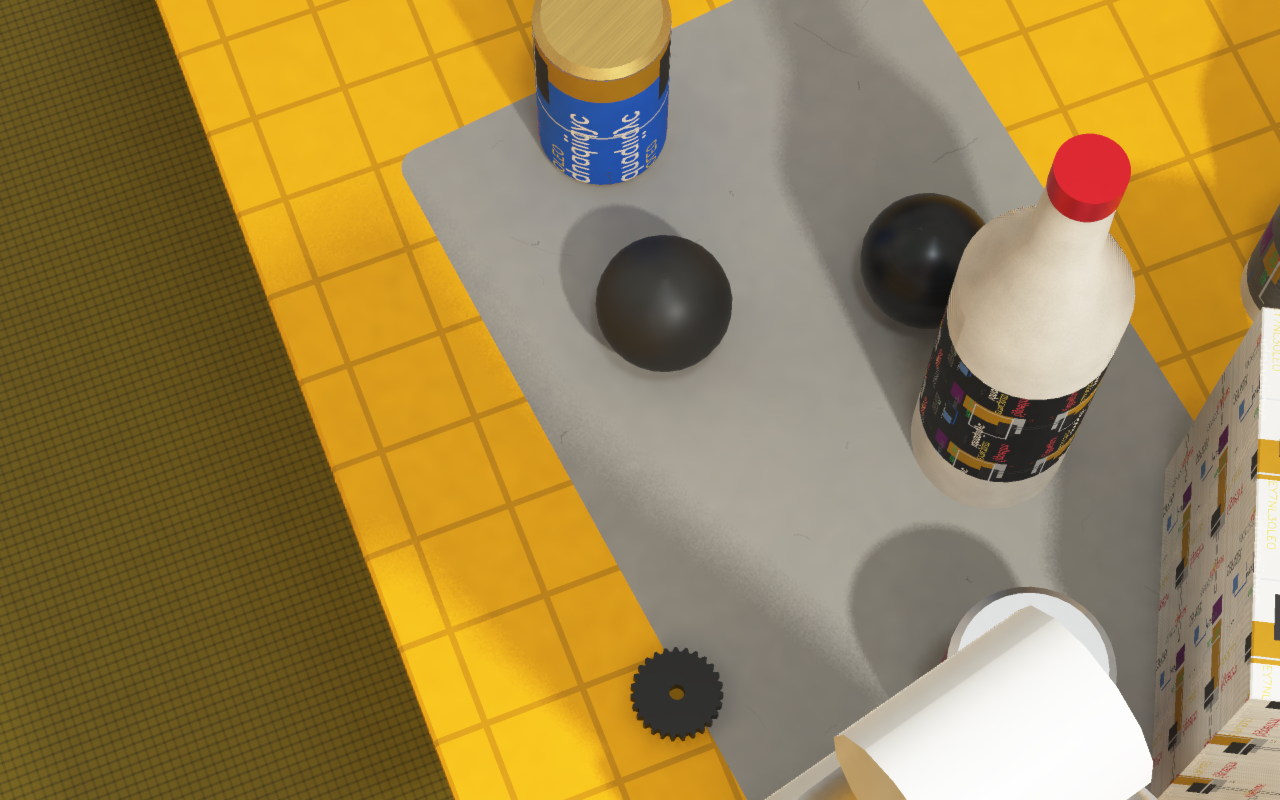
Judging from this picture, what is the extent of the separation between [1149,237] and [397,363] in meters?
0.385

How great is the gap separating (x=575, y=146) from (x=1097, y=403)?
288 mm

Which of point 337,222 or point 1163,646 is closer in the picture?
point 1163,646

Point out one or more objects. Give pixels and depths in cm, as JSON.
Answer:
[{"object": "can", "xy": [602, 85], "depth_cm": 123.0}, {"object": "bottle", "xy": [1027, 334], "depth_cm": 109.1}]

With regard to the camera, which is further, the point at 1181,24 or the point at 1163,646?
the point at 1181,24

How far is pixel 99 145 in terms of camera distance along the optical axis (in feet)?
7.853

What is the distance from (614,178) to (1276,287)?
13.03 inches

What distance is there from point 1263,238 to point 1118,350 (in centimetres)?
9.0

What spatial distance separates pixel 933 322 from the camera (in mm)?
1274

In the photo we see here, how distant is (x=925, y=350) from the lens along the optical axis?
130.6cm

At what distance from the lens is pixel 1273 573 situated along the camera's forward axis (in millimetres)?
1049

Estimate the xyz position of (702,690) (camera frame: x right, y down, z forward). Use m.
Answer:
(0.029, 0.137, 1.235)

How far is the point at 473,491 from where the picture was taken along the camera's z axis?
1.277 meters

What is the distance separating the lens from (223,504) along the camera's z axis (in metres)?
2.272

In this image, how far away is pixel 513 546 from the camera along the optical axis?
1.268 meters

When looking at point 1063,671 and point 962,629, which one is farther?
point 962,629

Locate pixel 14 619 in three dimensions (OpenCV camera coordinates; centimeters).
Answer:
(-53.3, 18.7, 223.4)

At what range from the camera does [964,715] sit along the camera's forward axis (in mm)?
774
